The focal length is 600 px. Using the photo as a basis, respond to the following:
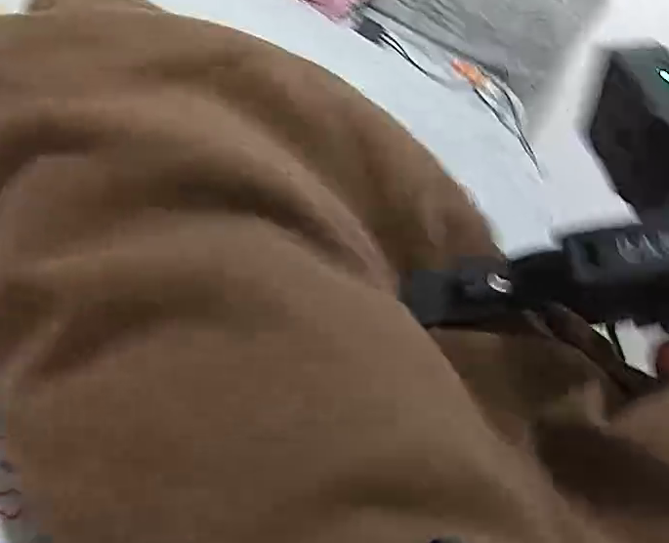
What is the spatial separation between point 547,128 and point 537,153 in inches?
3.40

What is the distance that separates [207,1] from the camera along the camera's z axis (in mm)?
851

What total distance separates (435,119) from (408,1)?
30.34 inches

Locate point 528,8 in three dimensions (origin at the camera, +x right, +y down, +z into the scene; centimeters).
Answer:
(59.6, -77.5, 158.1)

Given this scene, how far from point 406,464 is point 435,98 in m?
1.06

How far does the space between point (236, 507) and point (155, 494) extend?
0.02 m

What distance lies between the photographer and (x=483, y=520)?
12.5cm

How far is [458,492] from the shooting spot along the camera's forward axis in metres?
0.12

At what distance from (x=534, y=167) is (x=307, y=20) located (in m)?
0.53

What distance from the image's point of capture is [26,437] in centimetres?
13.2

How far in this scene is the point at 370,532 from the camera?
0.12m

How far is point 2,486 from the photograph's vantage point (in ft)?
0.53

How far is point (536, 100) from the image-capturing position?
169.9 cm

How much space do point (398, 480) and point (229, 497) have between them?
0.04m

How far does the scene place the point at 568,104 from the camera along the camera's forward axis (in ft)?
5.58

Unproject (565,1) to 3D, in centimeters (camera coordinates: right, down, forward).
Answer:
(72.1, -81.5, 157.6)

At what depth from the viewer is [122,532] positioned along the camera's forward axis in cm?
11.8

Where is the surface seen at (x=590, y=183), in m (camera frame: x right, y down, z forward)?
(0.826, -0.307, 1.798)
